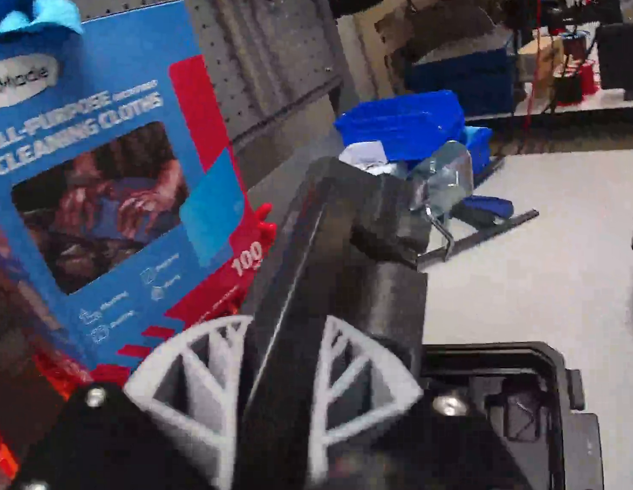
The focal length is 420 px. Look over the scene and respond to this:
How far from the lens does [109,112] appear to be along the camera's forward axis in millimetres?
236

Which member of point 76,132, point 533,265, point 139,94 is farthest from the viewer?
point 533,265

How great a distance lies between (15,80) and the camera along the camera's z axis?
0.616 feet

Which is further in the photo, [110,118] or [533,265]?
[533,265]

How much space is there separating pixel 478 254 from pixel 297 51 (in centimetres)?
42.3

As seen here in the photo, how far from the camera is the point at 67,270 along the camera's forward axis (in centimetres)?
22.9

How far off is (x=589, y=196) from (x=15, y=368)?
727 millimetres

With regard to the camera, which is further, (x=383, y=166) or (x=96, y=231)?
(x=383, y=166)

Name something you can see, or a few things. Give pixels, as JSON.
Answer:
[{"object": "handle", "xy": [294, 313]}]

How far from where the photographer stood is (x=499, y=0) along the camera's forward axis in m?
1.112

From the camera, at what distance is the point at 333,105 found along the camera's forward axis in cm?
79.8

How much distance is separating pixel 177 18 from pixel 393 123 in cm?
43.9

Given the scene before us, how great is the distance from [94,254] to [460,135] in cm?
60.2

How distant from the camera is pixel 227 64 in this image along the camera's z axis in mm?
545

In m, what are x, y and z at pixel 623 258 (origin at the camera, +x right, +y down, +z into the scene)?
(0.345, 0.019, 0.452)

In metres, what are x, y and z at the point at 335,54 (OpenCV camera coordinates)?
(0.042, -0.347, 0.735)

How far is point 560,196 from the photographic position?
1.943 ft

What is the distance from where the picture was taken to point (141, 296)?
272mm
